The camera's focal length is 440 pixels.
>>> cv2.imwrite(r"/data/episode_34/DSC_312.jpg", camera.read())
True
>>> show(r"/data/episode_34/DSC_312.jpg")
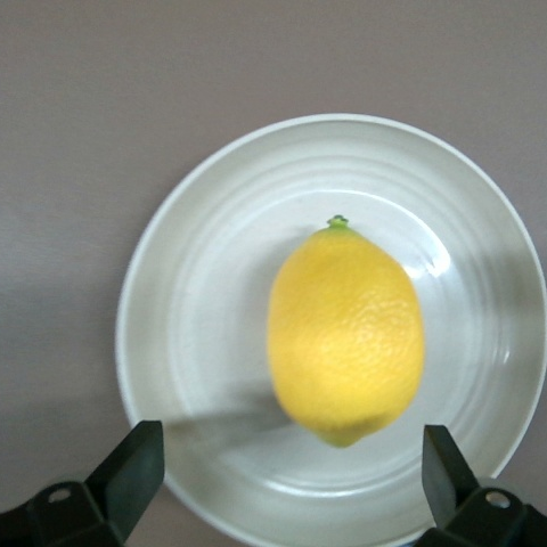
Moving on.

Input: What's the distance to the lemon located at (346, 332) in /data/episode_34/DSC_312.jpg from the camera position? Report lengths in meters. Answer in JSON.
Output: {"estimate_m": 0.148}
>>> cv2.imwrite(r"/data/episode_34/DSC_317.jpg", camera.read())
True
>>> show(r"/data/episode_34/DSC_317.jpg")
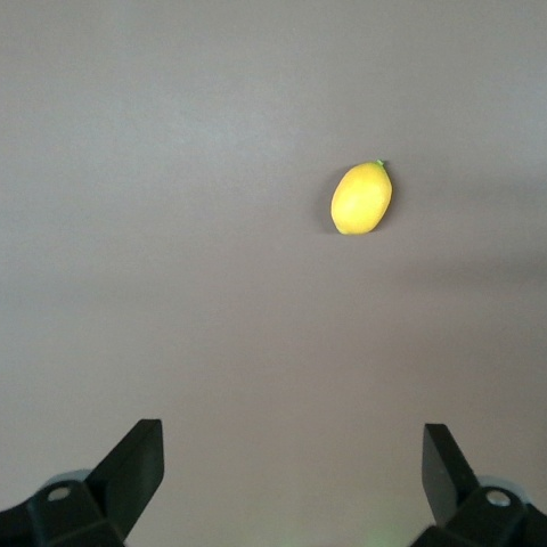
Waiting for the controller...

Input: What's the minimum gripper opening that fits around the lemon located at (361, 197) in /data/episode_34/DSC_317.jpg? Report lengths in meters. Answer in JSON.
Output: {"estimate_m": 0.067}
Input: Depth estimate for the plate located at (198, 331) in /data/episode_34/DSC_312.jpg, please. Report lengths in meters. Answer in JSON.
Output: {"estimate_m": 0.194}
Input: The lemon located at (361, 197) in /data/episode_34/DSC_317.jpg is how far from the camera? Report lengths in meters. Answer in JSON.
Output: {"estimate_m": 0.494}
